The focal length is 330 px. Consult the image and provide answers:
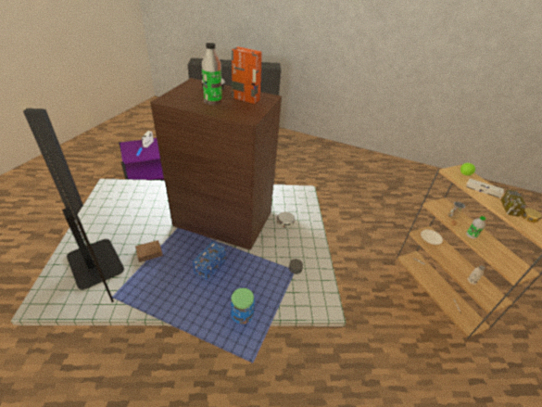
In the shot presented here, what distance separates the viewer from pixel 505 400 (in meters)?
1.844

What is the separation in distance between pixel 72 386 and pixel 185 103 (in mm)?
1651

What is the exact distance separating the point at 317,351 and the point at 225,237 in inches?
41.52

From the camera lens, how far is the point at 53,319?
1120 mm

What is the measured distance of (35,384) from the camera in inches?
68.84

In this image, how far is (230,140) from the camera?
3.639ft

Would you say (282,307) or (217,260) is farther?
(217,260)

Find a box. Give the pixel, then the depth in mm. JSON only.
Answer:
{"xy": [148, 250], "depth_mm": 1341}

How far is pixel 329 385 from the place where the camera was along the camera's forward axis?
1843mm

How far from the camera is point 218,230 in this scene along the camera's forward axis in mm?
1410

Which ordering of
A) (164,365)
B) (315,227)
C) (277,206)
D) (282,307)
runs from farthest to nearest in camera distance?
(164,365)
(277,206)
(315,227)
(282,307)

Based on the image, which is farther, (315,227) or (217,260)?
(315,227)

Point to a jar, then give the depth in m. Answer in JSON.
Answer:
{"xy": [242, 306], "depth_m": 1.084}

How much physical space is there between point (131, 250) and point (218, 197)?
0.446 m

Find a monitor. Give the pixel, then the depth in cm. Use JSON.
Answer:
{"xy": [101, 248], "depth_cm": 136.2}

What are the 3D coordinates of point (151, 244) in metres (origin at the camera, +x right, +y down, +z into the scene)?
(-0.500, 0.171, 1.369)

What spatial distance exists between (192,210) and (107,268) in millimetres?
396

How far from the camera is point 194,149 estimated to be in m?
1.186

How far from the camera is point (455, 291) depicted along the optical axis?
238.1 cm

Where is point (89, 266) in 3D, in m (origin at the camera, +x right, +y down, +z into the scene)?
(-0.705, 0.245, 1.270)
